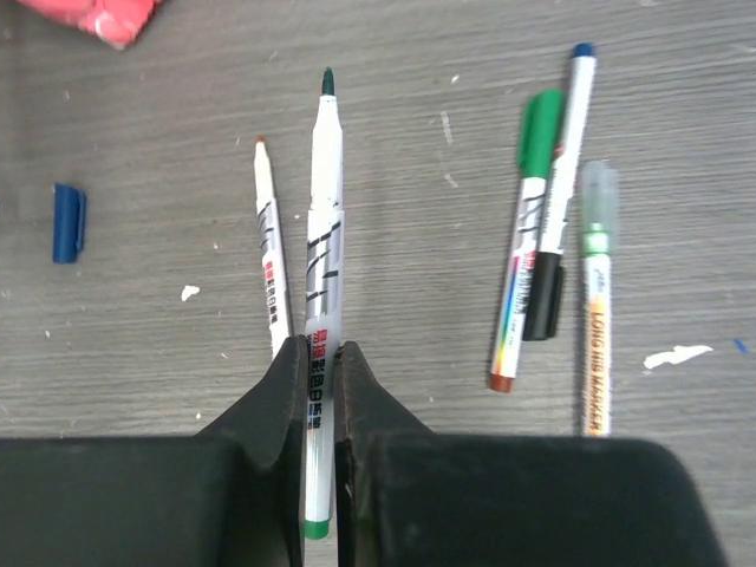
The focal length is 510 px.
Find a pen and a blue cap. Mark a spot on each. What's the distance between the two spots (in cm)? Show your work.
Pen: pixel (543, 111), depth ≈ 23.3 cm
Blue cap: pixel (70, 197), depth ≈ 26.3 cm
Difference across the image ≈ 23.5 cm
Depth difference = 26.3 - 23.3 = 3.0 cm
Distance = sqrt(difference across the image^2 + depth difference^2) = sqrt(23.5^2 + 3.0^2) = 23.7 cm
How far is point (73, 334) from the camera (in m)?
0.269
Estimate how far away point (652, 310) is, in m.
0.231
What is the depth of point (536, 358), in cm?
23.7
